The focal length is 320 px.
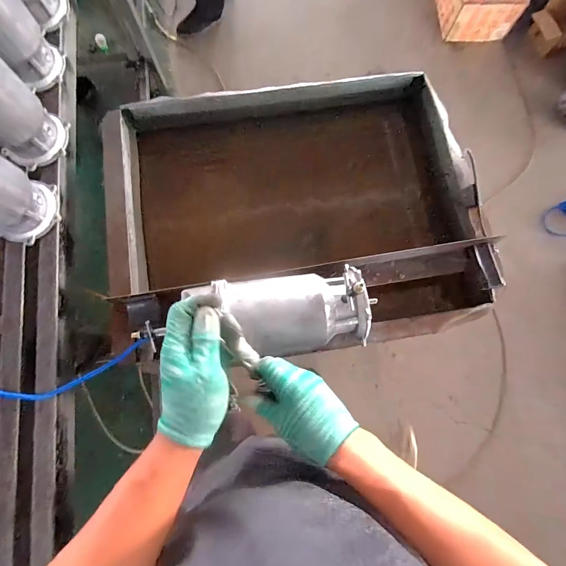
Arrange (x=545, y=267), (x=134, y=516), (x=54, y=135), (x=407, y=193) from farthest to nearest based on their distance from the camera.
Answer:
(x=545, y=267) → (x=407, y=193) → (x=54, y=135) → (x=134, y=516)

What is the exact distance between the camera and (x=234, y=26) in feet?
5.834

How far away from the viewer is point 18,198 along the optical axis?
558 millimetres

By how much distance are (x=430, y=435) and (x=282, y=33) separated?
2.175 metres

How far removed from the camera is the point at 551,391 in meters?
1.626

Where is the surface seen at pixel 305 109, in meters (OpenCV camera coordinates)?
(0.055, -0.431, 0.798)

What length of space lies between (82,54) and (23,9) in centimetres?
106.6

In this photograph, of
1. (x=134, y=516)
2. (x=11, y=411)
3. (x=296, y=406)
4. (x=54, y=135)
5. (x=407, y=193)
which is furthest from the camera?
(x=407, y=193)

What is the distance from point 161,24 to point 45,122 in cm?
155.3

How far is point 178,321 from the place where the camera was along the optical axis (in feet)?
1.072

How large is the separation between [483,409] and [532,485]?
876 mm

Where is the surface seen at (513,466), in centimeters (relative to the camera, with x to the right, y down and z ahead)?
(127.7, 101.6, 177.8)

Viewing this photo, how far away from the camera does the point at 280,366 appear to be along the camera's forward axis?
38.3 cm

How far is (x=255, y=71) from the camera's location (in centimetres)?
169.9

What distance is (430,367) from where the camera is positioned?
137.4cm

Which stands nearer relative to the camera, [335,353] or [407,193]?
[407,193]

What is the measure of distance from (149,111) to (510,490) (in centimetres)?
241.0

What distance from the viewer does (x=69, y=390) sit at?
593 millimetres

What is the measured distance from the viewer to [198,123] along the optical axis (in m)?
0.779

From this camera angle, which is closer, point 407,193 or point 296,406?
point 296,406

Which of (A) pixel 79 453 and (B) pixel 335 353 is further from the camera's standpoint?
(B) pixel 335 353

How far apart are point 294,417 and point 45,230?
601mm

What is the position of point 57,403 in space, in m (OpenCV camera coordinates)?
(-0.405, 0.216, 0.576)
